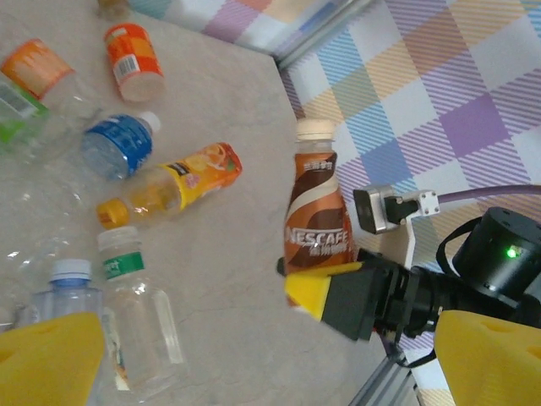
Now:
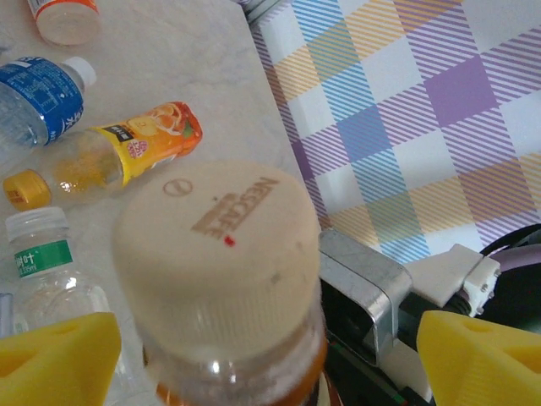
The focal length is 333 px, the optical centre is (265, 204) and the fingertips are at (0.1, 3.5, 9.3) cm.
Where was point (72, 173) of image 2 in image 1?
[144, 200]
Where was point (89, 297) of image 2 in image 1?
[153, 299]
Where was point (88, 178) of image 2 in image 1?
[155, 205]
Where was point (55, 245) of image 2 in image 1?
[132, 255]
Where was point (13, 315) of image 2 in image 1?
[103, 307]
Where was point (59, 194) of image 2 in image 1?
[134, 217]
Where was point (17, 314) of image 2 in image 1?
[105, 307]
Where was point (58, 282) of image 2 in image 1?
[133, 285]
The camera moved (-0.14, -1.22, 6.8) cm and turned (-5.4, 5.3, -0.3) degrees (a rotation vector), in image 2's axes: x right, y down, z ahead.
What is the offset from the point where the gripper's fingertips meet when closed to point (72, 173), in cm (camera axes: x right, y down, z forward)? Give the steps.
In image 1: (144, 200)
Lens distortion: small
Corrected for the turn = (144, 200) rotated by (5.4, -5.3, 0.3) degrees = (107, 167)
Parallax in x = 107 - 72 = 35 px
Pixels from centre = 107 - 265 = -158 px
Depth = (focal length * move right - pixels from centre * move ahead) / parallax = (333 * (-0.14) - (-158) * 6.8) / 35 = (-46.62 - (-1074.4)) / 35 = 1027.78 / 35 = 29.4 cm
Right of the camera ≈ -17.3 cm
Down from the camera ≈ -2.7 cm
Offset = (right, down, depth) - fingertips = (-17.3, -2.7, 29.4) - (0.1, 3.5, 9.3) = (-17.4, -6.2, 20.1) cm
Between the fingers? no
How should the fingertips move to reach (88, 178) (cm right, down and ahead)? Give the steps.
In image 1: (155, 205)
Lens distortion: small
Corrected for the turn = (155, 205) rotated by (5.4, -5.3, 0.3) degrees = (119, 172)
Parallax in x = 119 - 88 = 31 px
Pixels from centre = 119 - 265 = -146 px
Depth = (focal length * move right - pixels from centre * move ahead) / parallax = (333 * (-0.14) - (-146) * 6.8) / 31 = (-46.62 - (-992.8)) / 31 = 946.18 / 31 = 30.5 cm
Right of the camera ≈ -16.4 cm
Down from the camera ≈ -2.3 cm
Offset = (right, down, depth) - fingertips = (-16.4, -2.3, 30.5) - (0.1, 3.5, 9.3) = (-16.5, -5.8, 21.2) cm
Between the fingers? no
